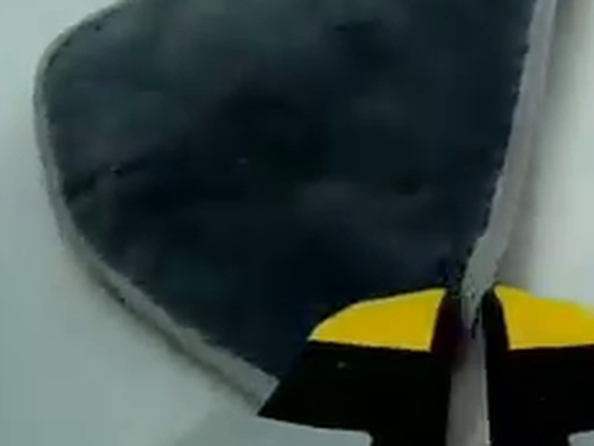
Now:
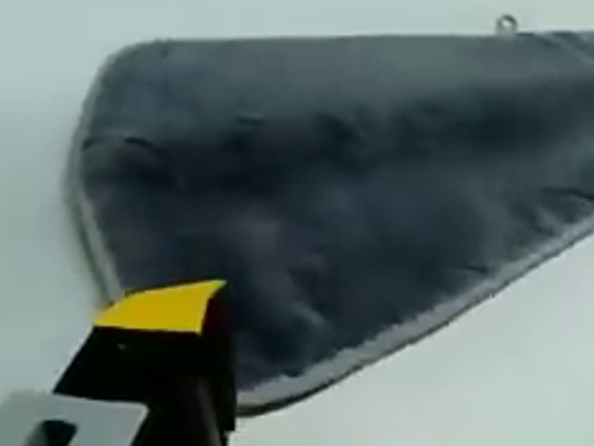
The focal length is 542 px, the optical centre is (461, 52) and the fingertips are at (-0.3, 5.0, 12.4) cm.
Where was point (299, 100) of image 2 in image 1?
[276, 17]
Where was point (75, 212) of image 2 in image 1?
[99, 275]
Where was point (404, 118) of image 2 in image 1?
out of view
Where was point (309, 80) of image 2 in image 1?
out of view
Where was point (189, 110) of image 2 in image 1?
[162, 88]
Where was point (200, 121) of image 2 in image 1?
[180, 95]
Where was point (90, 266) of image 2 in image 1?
[146, 324]
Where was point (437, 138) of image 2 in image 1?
out of view
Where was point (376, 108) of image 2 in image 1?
out of view
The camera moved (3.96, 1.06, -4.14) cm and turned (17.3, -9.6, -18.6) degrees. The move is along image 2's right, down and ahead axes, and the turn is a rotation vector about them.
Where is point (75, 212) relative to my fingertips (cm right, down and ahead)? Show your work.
In image 1: (99, 275)
Lens distortion: too large to triangulate
Estimated depth ≈ 18.6 cm
Right of the camera ≈ -17.0 cm
Down from the camera ≈ 7.1 cm
From the fingertips = (right, down, depth) - fingertips = (-17.0, 7.1, 18.6) - (-0.3, 5.0, 12.4) = (-16.7, 2.1, 6.2) cm
If I closed now, would that point be between the fingertips? no
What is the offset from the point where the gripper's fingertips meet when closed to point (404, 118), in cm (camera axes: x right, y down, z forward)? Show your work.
In image 1: out of view, so can't triangulate
Estimated depth ≈ 30.0 cm
Right of the camera = (x - centre x) * depth / focal length = (404 - 461) * 30.0 / 542 = -3.2 cm
Down from the camera = (y - centre y) * depth / focal length = (118 - 52) * 30.0 / 542 = 3.7 cm
From the fingertips = (right, down, depth) - fingertips = (-3.2, 3.7, 30.0) - (-0.3, 5.0, 12.4) = (-2.9, -1.3, 17.6) cm
If I closed now, would that point be between the fingertips? no
